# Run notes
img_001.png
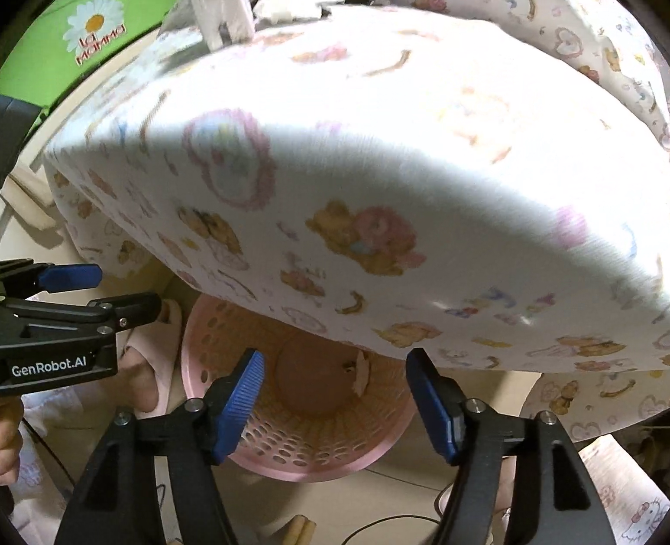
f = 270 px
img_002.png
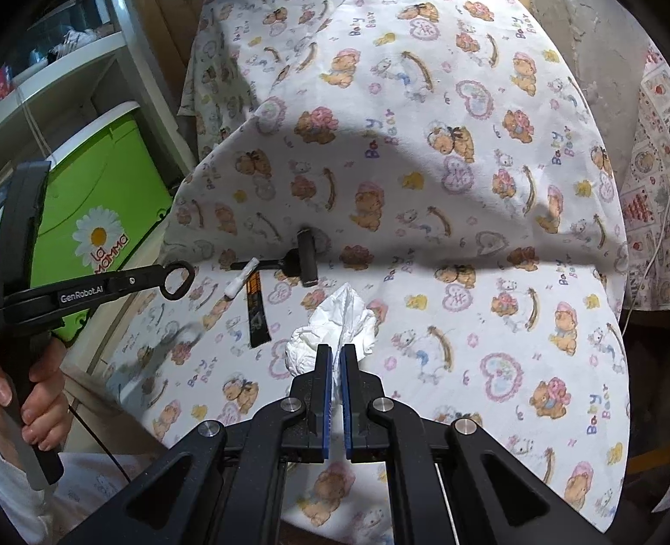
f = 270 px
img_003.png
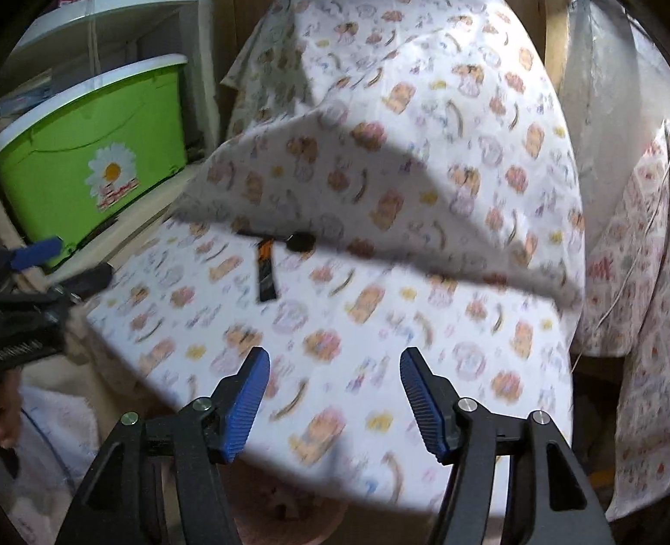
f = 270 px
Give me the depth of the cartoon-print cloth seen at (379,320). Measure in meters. 0.238 m
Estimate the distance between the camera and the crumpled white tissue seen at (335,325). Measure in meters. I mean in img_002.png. 0.145 m
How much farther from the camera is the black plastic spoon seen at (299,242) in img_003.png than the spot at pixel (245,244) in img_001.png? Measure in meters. 0.212 m
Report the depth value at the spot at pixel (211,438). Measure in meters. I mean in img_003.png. 0.059 m
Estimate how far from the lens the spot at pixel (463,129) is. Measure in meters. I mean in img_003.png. 0.214 m
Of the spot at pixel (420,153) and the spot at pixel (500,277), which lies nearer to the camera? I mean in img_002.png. the spot at pixel (420,153)
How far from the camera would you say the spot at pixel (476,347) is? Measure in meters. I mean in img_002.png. 0.168 m
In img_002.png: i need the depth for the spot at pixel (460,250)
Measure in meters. 0.220 m
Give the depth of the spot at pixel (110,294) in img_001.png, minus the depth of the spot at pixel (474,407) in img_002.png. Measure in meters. 0.213 m
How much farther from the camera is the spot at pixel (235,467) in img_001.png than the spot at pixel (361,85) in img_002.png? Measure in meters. 0.202 m
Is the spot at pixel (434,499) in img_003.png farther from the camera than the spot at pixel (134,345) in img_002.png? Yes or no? no
